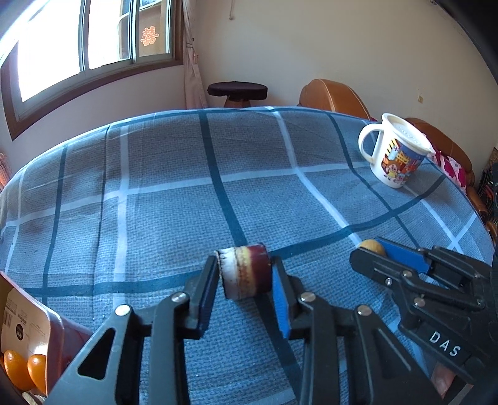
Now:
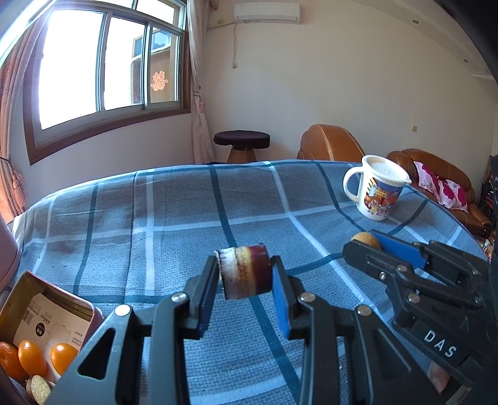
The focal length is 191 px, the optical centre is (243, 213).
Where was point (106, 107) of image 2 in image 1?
[91, 66]
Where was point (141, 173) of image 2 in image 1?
[115, 125]
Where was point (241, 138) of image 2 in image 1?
[237, 89]
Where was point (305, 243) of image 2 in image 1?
[318, 208]
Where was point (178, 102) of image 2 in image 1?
[169, 54]
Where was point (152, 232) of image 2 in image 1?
[126, 196]
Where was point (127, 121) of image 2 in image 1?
[113, 77]
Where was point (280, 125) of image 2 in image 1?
[279, 77]
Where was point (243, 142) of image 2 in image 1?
[239, 93]
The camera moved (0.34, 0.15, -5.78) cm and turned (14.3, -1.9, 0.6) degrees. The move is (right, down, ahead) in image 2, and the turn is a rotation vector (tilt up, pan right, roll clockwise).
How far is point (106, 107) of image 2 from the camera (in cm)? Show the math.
In image 1: (91, 66)
Lens distortion: too large to triangulate
Depth ≈ 96.4 cm
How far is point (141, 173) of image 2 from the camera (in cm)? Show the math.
In image 1: (115, 125)
Lens distortion: too large to triangulate
Depth ≈ 27.9 cm
